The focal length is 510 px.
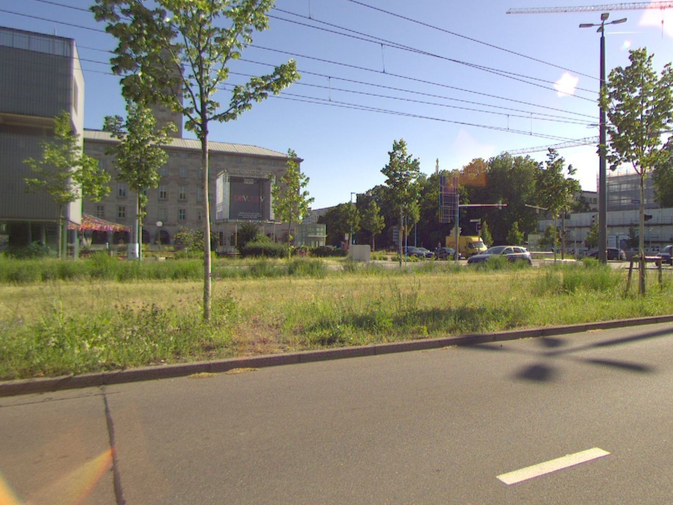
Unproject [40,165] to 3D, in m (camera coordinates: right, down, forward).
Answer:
(-15.15, -4.30, 28.00)

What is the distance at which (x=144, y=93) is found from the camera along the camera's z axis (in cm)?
745

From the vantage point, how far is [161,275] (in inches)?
606

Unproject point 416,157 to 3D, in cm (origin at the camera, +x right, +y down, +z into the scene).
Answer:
(348, -391, 2171)

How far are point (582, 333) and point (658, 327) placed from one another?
1.75m

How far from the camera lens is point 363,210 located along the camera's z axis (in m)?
56.7

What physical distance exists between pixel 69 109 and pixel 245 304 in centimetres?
2953

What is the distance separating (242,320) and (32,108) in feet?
103

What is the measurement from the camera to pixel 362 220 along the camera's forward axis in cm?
5626

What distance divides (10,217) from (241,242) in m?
24.2

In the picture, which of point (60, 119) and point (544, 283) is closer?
point (544, 283)

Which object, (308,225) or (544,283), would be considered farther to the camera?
(308,225)

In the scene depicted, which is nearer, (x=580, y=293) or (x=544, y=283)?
(x=580, y=293)

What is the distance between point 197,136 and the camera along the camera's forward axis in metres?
7.31

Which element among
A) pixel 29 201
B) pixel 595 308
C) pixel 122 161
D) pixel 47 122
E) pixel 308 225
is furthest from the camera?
pixel 308 225

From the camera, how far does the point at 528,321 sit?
803 centimetres

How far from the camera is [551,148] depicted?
26533mm

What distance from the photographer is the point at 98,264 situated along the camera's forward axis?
15.2 metres

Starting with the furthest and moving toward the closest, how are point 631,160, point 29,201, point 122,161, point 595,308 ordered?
point 29,201 → point 122,161 → point 631,160 → point 595,308

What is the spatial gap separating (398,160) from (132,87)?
15346 millimetres

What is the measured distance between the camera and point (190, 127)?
24.3ft

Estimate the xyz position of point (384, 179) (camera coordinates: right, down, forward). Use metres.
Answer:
(2.13, -3.03, 22.00)

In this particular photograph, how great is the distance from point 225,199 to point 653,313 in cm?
5265
